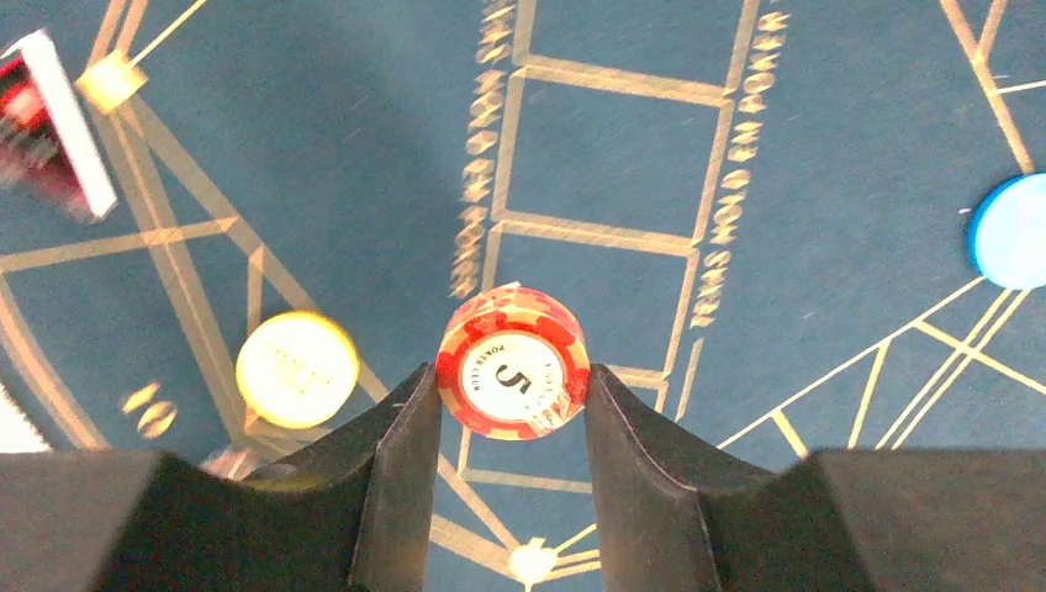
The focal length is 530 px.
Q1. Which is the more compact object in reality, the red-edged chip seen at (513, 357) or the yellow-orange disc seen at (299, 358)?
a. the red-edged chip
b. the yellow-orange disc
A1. a

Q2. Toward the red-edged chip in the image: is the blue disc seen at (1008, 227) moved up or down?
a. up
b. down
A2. b

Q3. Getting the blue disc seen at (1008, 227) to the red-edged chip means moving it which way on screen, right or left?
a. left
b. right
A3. a

